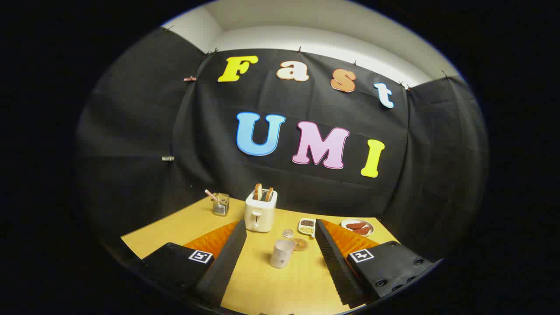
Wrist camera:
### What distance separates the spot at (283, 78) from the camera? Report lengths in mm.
831

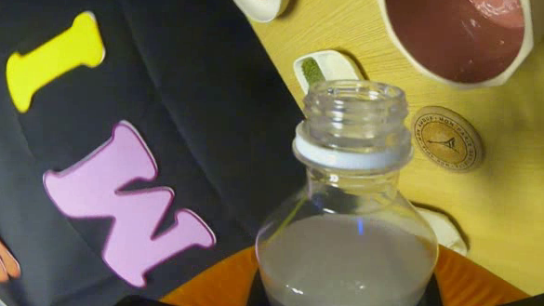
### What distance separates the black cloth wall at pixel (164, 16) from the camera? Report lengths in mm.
629

